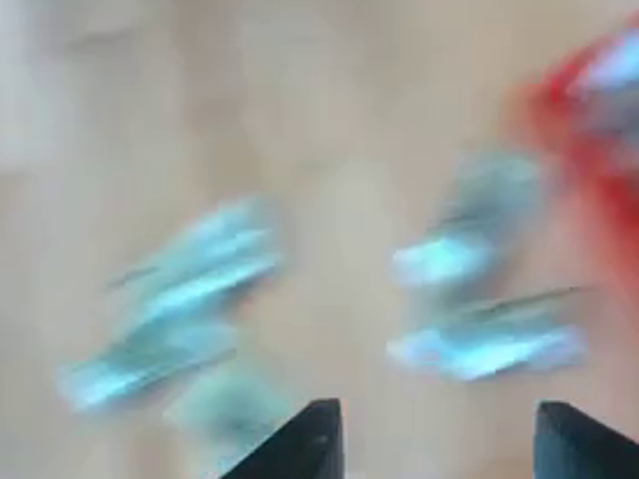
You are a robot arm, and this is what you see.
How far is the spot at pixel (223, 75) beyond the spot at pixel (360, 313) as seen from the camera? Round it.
6 cm.
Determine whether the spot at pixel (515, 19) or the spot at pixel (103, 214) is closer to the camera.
The spot at pixel (515, 19), it seems.
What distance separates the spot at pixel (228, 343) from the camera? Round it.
The camera is 27 cm from the spot at pixel (228, 343).
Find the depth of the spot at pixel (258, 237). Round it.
Approximately 28 cm.
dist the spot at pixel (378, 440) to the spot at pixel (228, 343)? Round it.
Looks like 7 cm.
